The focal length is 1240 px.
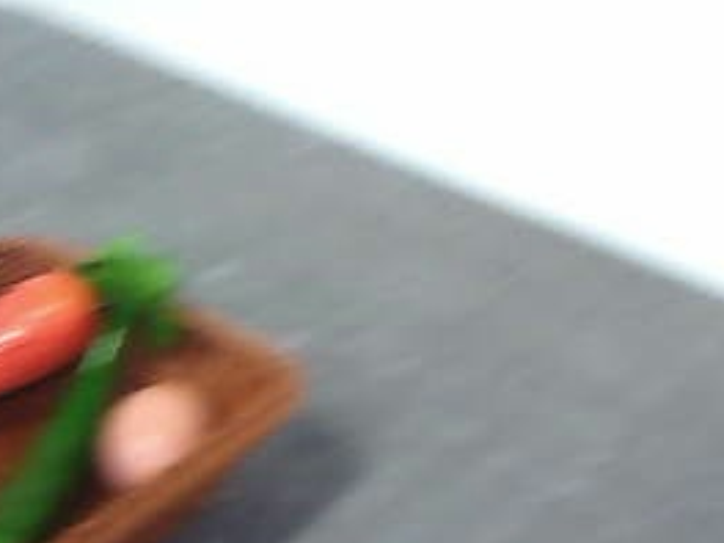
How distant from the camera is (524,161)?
2.663ft

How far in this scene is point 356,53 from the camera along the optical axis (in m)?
0.866

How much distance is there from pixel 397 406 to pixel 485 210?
22.9 centimetres

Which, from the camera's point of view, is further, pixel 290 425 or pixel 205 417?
pixel 290 425

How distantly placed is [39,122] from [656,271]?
0.435m

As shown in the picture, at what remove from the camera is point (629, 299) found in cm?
74.5

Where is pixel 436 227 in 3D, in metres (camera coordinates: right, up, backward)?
(0.048, 0.029, -0.806)

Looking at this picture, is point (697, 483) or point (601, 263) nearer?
point (697, 483)

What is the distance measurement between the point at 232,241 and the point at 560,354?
218mm

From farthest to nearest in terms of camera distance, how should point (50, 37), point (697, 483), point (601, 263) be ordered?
point (50, 37)
point (601, 263)
point (697, 483)

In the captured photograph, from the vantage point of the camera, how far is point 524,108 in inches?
31.31

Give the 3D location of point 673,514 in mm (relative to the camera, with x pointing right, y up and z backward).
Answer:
(147, -116, -576)

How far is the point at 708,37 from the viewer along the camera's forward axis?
0.693m

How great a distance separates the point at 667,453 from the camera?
61.6cm

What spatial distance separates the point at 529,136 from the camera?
2.629 feet

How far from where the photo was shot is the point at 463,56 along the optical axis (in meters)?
0.810

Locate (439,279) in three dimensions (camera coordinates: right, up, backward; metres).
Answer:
(0.046, -0.005, -0.751)

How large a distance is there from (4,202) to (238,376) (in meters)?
0.298

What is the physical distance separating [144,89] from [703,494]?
1.802 feet

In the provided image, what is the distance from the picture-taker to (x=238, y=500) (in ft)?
1.878

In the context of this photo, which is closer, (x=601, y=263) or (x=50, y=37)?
(x=601, y=263)

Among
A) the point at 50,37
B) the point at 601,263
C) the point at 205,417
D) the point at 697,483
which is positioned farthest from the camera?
the point at 50,37

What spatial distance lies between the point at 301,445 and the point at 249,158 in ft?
1.021
